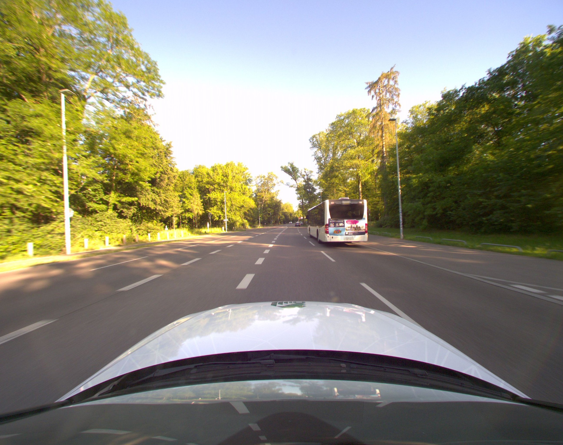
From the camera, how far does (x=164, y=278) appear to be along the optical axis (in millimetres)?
5912

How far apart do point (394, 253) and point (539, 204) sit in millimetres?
10759

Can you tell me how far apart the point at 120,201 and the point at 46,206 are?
678 centimetres

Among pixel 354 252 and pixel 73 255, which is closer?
pixel 354 252

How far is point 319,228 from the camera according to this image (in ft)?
47.9

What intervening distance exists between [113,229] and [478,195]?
3140 cm

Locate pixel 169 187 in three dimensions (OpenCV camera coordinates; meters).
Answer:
(-17.11, -4.89, 31.23)

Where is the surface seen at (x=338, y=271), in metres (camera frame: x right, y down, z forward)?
(1.67, 1.54, 6.57)

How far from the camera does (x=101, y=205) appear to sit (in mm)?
20941

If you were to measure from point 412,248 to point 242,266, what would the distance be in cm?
923

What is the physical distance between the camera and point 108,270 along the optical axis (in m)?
7.23

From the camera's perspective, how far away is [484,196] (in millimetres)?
14644

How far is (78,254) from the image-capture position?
41.1 feet

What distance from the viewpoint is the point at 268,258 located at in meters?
9.16

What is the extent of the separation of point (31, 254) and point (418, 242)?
23.6 meters

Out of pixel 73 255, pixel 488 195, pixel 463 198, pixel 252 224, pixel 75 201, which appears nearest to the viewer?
pixel 73 255

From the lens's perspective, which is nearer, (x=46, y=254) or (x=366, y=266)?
(x=366, y=266)

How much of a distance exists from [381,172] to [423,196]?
20.3 feet

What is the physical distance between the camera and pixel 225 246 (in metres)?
14.4

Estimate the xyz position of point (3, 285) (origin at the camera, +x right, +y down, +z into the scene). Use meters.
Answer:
(-7.63, 1.71, 5.70)

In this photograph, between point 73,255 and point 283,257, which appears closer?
point 283,257

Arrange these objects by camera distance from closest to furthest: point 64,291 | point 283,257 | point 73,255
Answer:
point 64,291
point 283,257
point 73,255

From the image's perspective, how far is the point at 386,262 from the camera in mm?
7771
